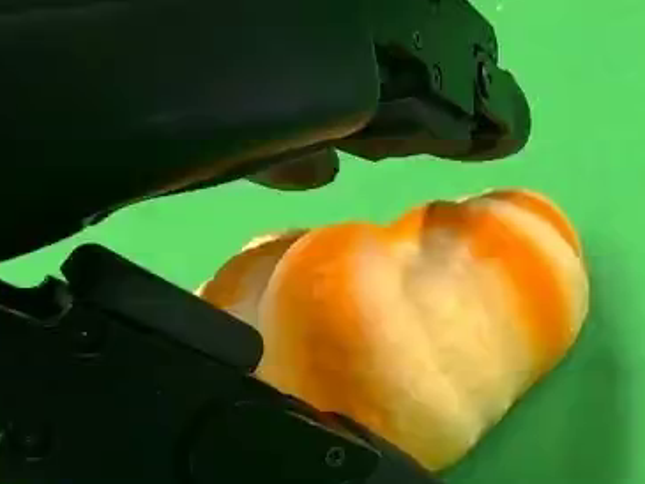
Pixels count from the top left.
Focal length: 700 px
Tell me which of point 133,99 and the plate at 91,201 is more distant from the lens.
no plate in view
